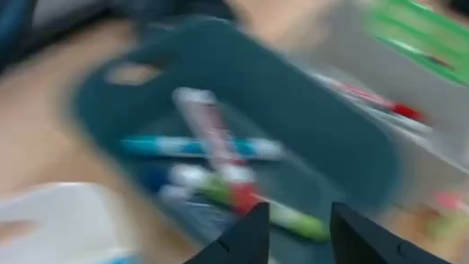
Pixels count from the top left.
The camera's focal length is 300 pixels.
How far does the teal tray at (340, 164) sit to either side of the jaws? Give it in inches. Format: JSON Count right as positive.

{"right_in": 1.9}

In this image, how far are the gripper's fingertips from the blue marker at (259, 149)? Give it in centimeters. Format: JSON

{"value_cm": 16.0}

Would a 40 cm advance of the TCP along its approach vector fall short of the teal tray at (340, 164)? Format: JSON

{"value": false}

